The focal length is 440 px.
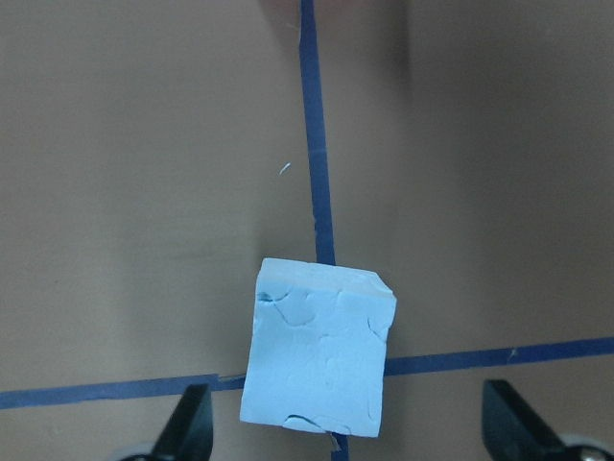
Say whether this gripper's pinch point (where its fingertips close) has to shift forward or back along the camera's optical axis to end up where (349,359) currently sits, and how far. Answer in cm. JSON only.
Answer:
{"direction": "forward", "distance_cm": 2.4}

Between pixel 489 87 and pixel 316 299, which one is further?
pixel 489 87

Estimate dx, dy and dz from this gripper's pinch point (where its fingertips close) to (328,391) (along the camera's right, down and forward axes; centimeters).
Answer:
(-0.5, 0.9, 2.4)

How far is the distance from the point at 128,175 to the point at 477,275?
19.4 centimetres

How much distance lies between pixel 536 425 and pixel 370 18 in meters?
0.197

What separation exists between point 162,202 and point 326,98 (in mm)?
102

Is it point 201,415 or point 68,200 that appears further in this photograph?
point 68,200

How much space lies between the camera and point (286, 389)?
7.26 inches

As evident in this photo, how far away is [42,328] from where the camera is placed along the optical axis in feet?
0.788

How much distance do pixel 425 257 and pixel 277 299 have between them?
0.097m

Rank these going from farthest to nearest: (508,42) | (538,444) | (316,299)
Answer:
1. (508,42)
2. (316,299)
3. (538,444)

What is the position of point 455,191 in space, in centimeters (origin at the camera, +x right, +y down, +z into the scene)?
(7.8, -2.2, 23.8)

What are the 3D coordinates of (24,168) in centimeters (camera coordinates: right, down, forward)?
(-14.8, -3.3, 23.1)

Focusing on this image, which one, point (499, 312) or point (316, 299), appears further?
point (499, 312)

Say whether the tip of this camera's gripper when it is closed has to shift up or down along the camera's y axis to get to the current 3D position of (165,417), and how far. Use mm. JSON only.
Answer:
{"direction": "down", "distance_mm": 45}

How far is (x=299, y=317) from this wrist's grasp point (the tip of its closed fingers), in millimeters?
36

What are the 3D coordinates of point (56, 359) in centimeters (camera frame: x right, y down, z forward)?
(-13.8, 6.9, 24.2)

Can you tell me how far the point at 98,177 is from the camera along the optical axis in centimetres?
23.2

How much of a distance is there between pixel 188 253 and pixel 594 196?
22.1 centimetres

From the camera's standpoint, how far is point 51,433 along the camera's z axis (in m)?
0.246

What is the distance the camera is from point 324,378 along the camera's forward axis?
184 mm

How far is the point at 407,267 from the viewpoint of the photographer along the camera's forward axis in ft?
0.793

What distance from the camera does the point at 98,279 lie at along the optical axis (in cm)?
23.8

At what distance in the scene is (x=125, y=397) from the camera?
0.245 meters

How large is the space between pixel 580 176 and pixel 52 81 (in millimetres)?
281

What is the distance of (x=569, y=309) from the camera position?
0.247 metres

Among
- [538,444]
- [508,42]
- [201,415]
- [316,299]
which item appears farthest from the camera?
[508,42]
